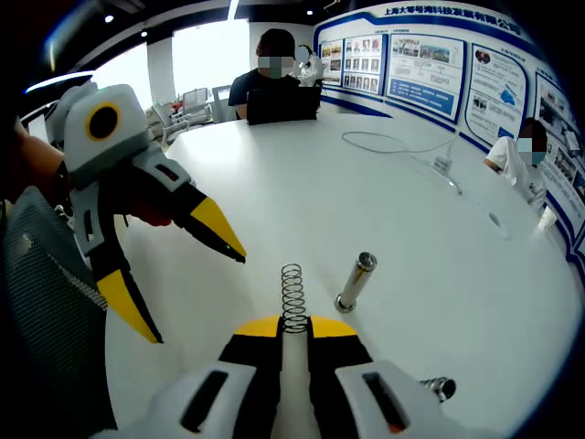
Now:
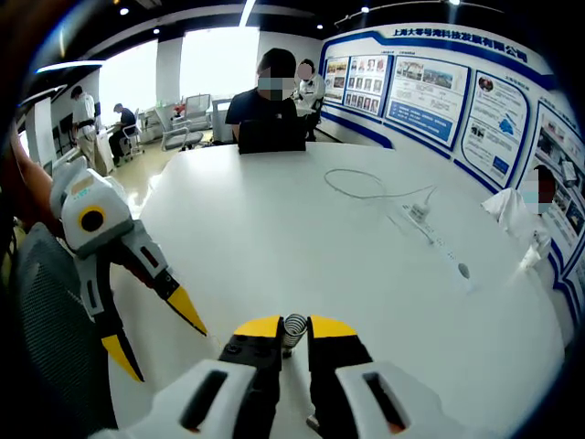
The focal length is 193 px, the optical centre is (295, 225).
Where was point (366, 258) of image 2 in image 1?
[405, 201]
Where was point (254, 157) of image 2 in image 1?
[264, 128]
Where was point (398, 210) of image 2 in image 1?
[421, 164]
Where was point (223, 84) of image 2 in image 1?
[217, 78]
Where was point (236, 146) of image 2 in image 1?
[244, 120]
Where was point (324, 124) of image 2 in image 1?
[324, 108]
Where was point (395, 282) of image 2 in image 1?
[439, 223]
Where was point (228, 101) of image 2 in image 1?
[228, 88]
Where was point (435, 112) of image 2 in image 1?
[436, 87]
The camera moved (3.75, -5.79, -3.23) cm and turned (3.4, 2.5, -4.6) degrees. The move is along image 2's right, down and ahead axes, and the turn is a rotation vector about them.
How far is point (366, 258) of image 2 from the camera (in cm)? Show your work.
In image 1: (405, 201)
Lens distortion: too large to triangulate
Estimated depth ~ 27.9 cm
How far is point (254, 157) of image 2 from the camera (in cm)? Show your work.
In image 1: (264, 128)
Lens distortion: too large to triangulate
Estimated depth ~ 54.0 cm
